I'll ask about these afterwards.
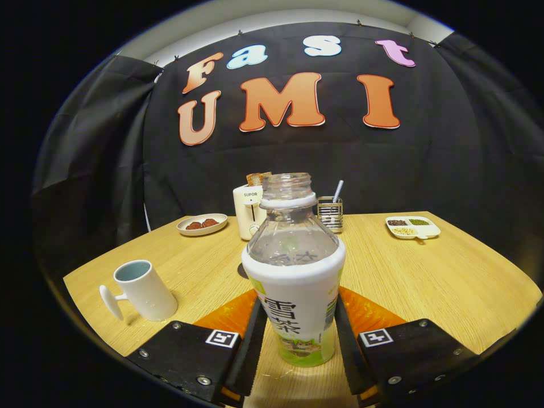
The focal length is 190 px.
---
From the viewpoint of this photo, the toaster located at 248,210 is 18.2 inches away.
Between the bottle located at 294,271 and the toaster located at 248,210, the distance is 15.3 inches.
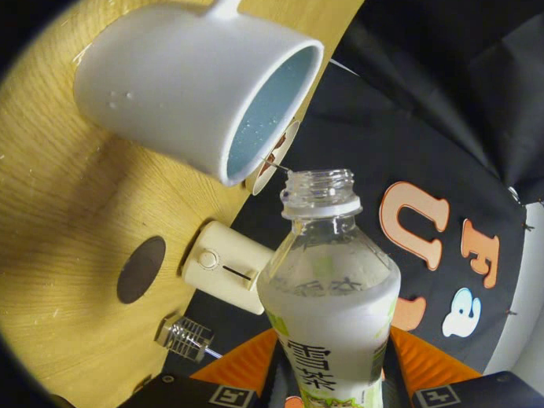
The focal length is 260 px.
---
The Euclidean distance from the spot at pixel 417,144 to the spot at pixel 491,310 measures 37.8 inches.
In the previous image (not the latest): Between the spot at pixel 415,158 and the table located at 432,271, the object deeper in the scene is the spot at pixel 415,158.
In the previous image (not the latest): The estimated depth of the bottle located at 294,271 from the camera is 3.1 inches.
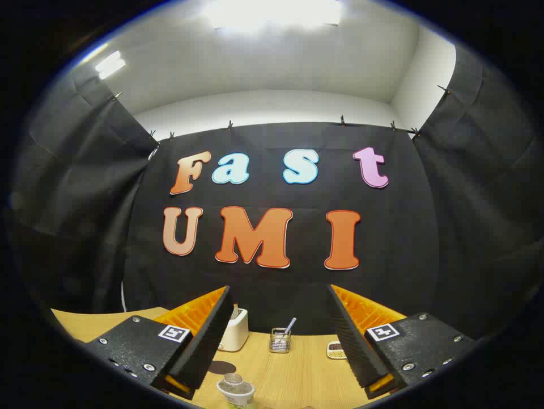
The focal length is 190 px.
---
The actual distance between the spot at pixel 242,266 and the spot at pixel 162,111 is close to 116.1 inches.
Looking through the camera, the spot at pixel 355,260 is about 27.1 inches away.
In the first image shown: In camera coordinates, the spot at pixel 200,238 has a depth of 21.4 inches.
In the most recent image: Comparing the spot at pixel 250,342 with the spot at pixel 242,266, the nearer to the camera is the spot at pixel 250,342.
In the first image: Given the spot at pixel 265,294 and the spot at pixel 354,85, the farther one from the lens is the spot at pixel 354,85.
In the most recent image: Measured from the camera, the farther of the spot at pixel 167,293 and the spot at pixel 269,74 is the spot at pixel 269,74.
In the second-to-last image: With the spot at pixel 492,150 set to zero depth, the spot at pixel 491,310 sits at -5.4 inches.
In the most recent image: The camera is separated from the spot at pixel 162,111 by 87.0 inches.
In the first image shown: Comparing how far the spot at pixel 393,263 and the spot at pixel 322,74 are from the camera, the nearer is the spot at pixel 393,263.
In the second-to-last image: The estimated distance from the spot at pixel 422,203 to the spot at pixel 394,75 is 24.1 inches.
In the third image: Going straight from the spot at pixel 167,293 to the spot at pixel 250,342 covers 22.7 inches.
